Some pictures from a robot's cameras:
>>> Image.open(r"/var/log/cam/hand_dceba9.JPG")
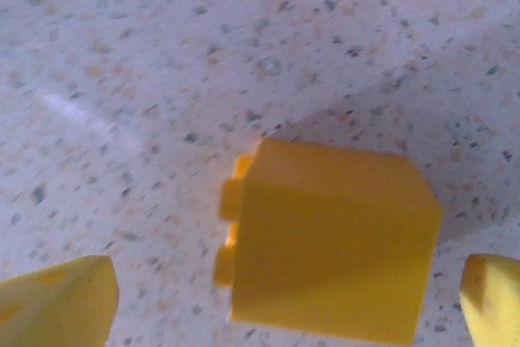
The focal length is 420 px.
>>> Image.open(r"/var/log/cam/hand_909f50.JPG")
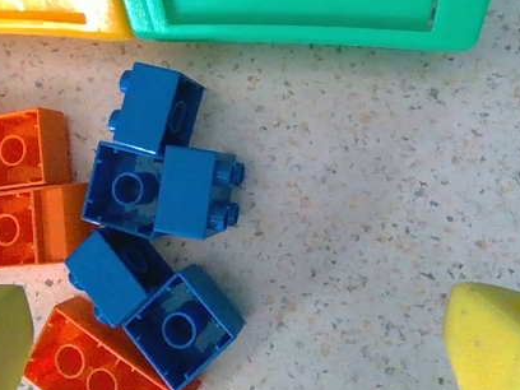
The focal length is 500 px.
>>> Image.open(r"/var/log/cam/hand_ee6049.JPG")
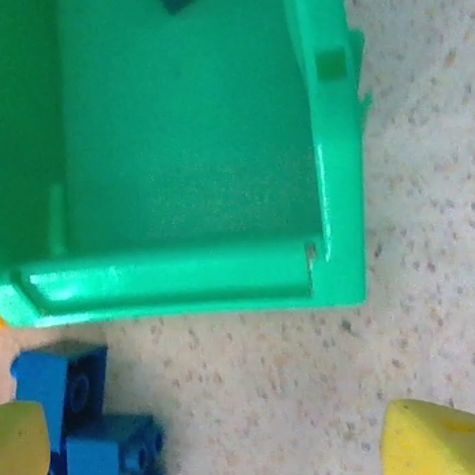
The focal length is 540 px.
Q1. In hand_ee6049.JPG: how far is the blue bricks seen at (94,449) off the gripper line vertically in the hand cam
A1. down 2.8 inches

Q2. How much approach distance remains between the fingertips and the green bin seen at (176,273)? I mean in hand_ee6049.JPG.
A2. 2.7 inches

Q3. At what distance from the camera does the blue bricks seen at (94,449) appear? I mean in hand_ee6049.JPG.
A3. 7.0 inches

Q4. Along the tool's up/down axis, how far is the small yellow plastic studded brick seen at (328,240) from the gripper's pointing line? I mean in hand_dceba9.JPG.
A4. up 0.6 inches

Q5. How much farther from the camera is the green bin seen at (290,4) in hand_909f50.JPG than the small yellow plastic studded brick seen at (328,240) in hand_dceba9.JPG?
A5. 3.4 inches

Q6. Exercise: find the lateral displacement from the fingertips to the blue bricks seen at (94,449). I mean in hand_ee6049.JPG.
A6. left 1.5 inches

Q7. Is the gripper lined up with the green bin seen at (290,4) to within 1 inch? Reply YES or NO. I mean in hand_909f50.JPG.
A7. NO

